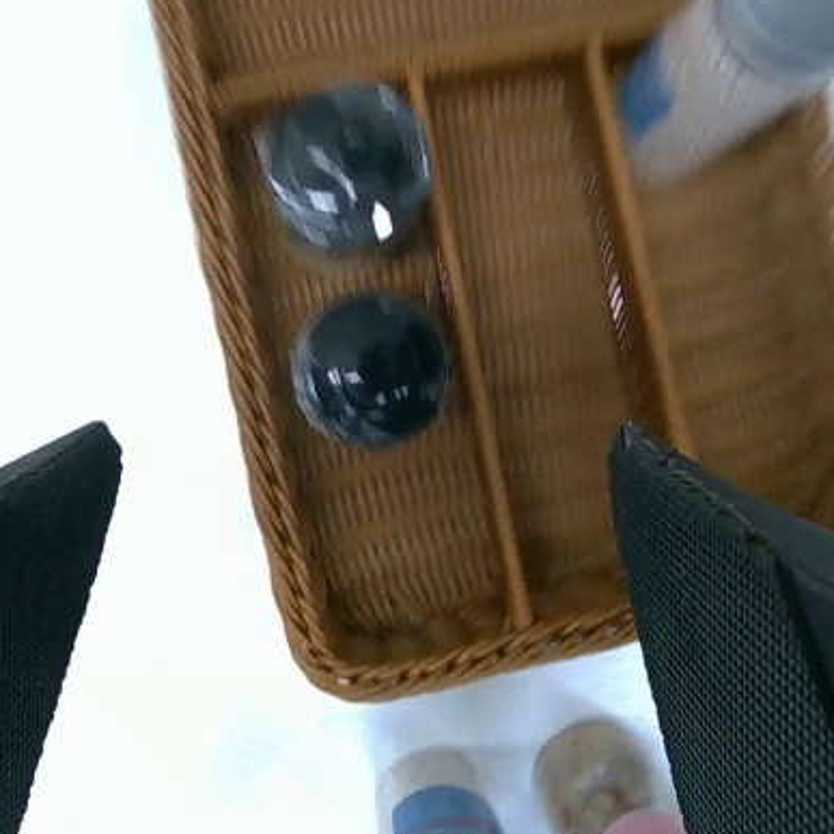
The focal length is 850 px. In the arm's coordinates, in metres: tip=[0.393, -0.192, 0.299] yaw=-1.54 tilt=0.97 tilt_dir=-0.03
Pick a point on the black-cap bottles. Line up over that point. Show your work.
Black-cap bottles: at (371, 369)
Going straight down, the gripper lands at: (334, 422)
Error right in the picture: about 0.013 m
Error up in the picture: about 0.019 m
Picture right, in the arm's axes = (cos(yaw), sin(yaw)) = (cos(-1.54), sin(-1.54)) = (0.031, -1.000)
Picture up, in the arm's axes = (-sin(yaw), cos(yaw)) = (1.000, 0.031)
Move = error right * picture right + error up * picture up = 0.013 * (0.031, -1.000) + 0.019 * (1.000, 0.031) = (0.019, -0.012) m
New position = tip + move = (0.393, -0.192) + (0.019, -0.012) = (0.412, -0.204) m
Distance to move = sqrt(0.019^2 + (-0.012)^2) = 0.022 m
Already lined up (within 0.02 m)? 0.022 >= 0.02, so no
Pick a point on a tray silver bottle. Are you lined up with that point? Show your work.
Tray silver bottle: at (759, 31)
Going straight down, the gripper lands at: (334, 422)
Error right in the picture: about 0.141 m
Error up in the picture: about 0.135 m
Picture right, in the arm's axes = (cos(yaw), sin(yaw)) = (cos(-1.54), sin(-1.54)) = (0.031, -1.000)
Picture up, in the arm's axes = (-sin(yaw), cos(yaw)) = (1.000, 0.031)
Move = error right * picture right + error up * picture up = 0.141 * (0.031, -1.000) + 0.135 * (1.000, 0.031) = (0.139, -0.137) m
New position = tip + move = (0.393, -0.192) + (0.139, -0.137) = (0.532, -0.329) m
Distance to move = sqrt(0.139^2 + (-0.137)^2) = 0.195 m
Lined up (within 0.02 m)? 0.195 >= 0.02, so no
